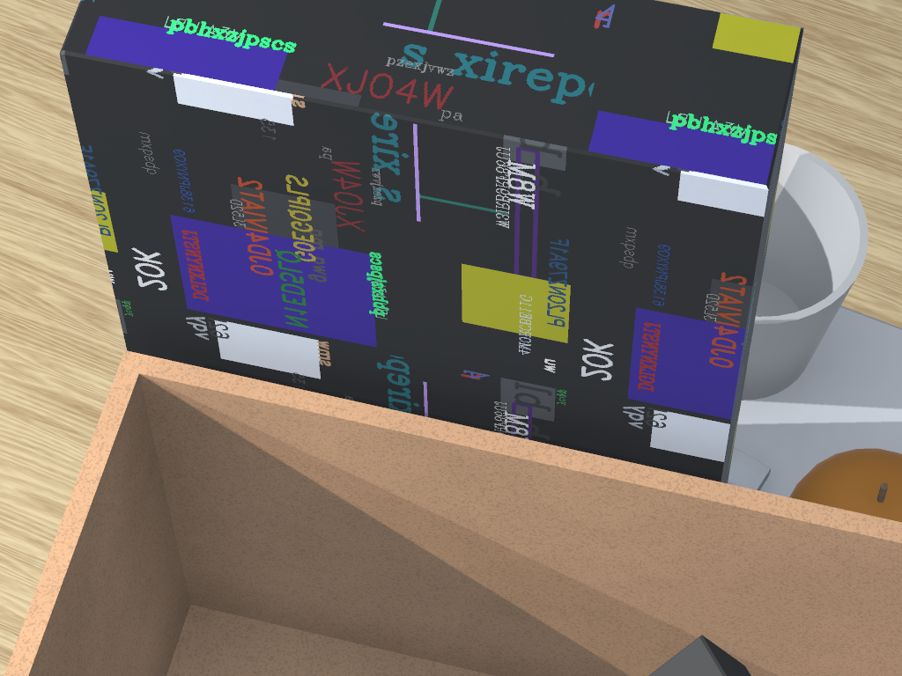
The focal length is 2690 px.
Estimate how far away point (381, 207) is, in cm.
74.1
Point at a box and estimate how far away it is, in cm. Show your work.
Pixel: (447, 204)
Edges: (79, 139), (765, 254)
Span in the image = √((765 − 79)² + (254 − 139)²) = 696 px
Actual span ≈ 19.3 cm
Distance from the camera = focal length × actual span / span in the image = 2690 × 19.3 / 696 = 74.6 cm
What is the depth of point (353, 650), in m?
0.955
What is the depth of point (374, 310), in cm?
79.0
